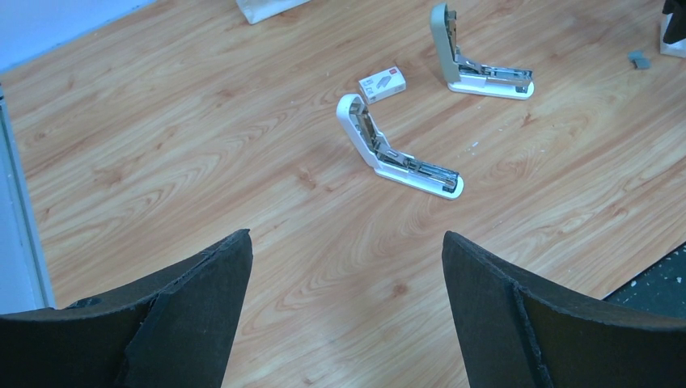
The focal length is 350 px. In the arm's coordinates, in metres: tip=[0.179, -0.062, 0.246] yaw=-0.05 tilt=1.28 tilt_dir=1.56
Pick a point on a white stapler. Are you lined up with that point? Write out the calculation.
White stapler: at (389, 154)
Going straight down, the gripper lands at: (372, 299)
Offset right in the image ≈ 0.023 m
Offset up in the image ≈ 0.149 m
Image right, in the arm's axes = (cos(yaw), sin(yaw)) = (cos(-0.05), sin(-0.05)) = (0.999, -0.050)
Image up, in the arm's axes = (-sin(yaw), cos(yaw)) = (0.050, 0.999)
Move = offset right × image right + offset up × image up = 0.023 × (0.999, -0.050) + 0.149 × (0.050, 0.999) = (0.030, 0.148) m
Goal = tip + move = (0.179, -0.062) + (0.030, 0.148) = (0.209, 0.086) m
Length of the move = √(0.030² + 0.148²) = 0.151 m
Lined up (within 0.02 m)? 0.151 ≥ 0.02, so no
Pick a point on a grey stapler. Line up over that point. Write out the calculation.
Grey stapler: at (446, 54)
Going straight down, the gripper lands at: (372, 299)
Offset right in the image ≈ 0.092 m
Offset up in the image ≈ 0.267 m
Image right, in the arm's axes = (cos(yaw), sin(yaw)) = (cos(-0.05), sin(-0.05)) = (0.999, -0.050)
Image up, in the arm's axes = (-sin(yaw), cos(yaw)) = (0.050, 0.999)
Move = offset right × image right + offset up × image up = 0.092 × (0.999, -0.050) + 0.267 × (0.050, 0.999) = (0.105, 0.262) m
Goal = tip + move = (0.179, -0.062) + (0.105, 0.262) = (0.284, 0.200) m
Length of the move = √(0.105² + 0.262²) = 0.282 m
Lined up before moving (within 0.02 m)? 0.282 ≥ 0.02, so no
